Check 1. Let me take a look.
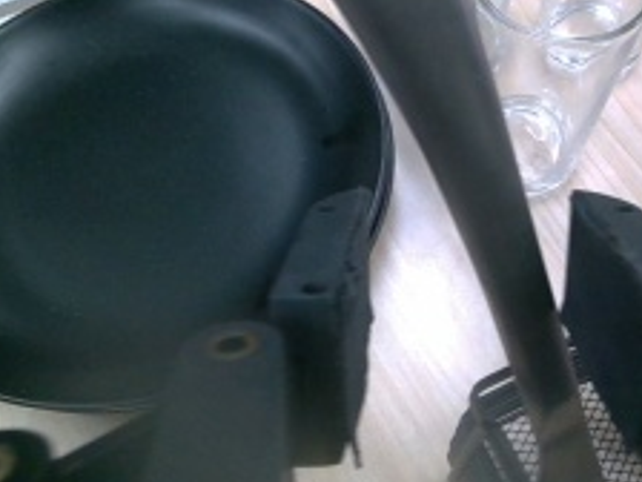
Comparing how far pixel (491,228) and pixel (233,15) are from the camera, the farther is pixel (233,15).
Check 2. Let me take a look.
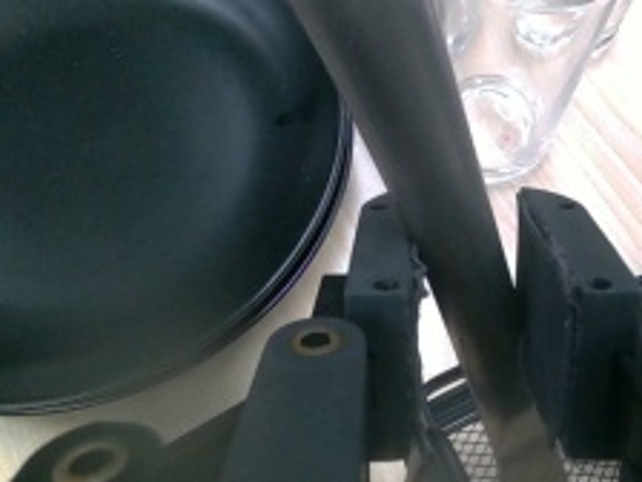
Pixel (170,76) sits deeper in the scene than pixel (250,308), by 6.8 centimetres.
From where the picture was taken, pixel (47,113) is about 28.0 centimetres away.
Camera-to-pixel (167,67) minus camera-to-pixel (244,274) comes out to 5.8 centimetres.
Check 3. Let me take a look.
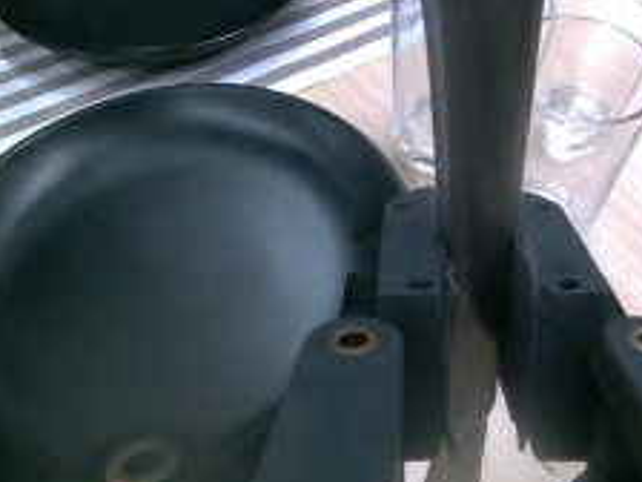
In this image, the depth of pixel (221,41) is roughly 36.8 centimetres.
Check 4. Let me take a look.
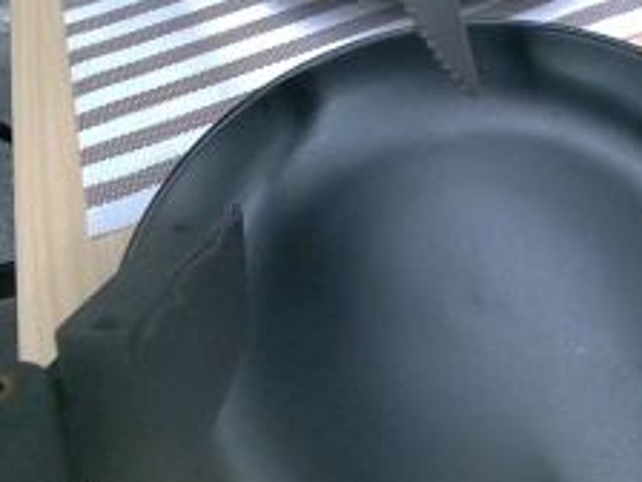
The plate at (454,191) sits 21.0 centimetres from the camera.
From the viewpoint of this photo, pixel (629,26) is 25.3 centimetres away.
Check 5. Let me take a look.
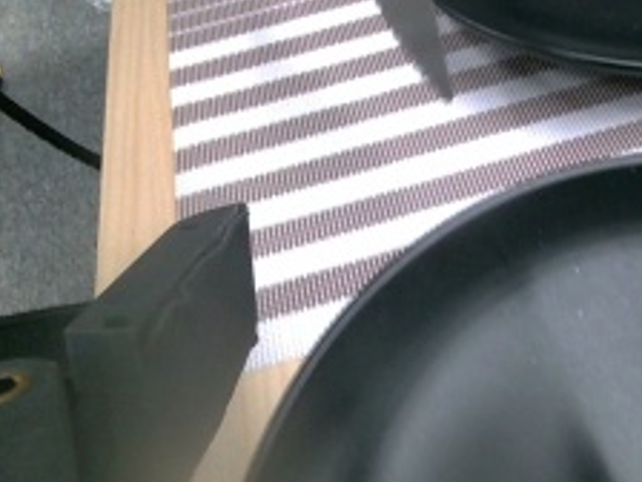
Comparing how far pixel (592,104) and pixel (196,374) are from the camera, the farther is pixel (592,104).
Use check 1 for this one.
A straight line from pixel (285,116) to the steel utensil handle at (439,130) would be 23.1 centimetres long.
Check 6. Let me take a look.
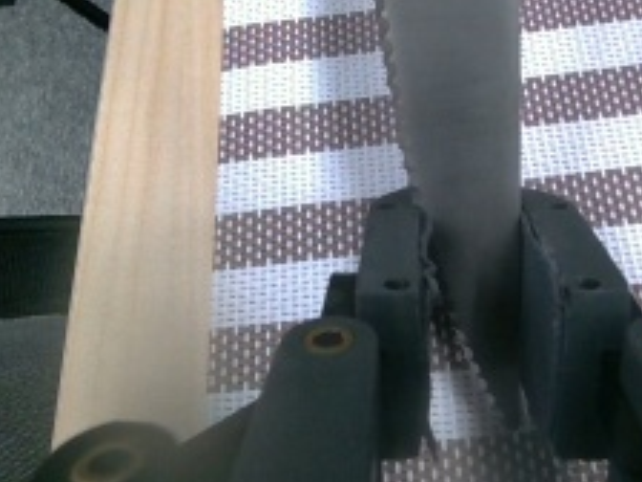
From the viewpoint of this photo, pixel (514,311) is 8.5 centimetres away.
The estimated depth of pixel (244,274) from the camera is 12.1 centimetres.
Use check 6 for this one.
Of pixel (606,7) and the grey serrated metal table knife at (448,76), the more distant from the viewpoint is pixel (606,7).
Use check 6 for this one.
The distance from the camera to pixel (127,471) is 6.1 centimetres.
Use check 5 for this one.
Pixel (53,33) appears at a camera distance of 145.2 centimetres.
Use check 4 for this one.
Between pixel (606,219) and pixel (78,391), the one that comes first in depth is pixel (78,391).
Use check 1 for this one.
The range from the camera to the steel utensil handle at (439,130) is 6.8 centimetres.
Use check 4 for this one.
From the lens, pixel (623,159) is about 19.7 centimetres away.
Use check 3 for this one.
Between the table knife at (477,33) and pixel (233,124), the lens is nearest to the table knife at (477,33).
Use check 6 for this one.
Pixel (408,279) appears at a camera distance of 7.2 centimetres.
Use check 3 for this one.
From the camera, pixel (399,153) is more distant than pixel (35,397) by 7.7 centimetres.
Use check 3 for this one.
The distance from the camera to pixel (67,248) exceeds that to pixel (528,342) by 22.7 centimetres.
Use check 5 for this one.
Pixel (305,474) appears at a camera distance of 13.9 centimetres.
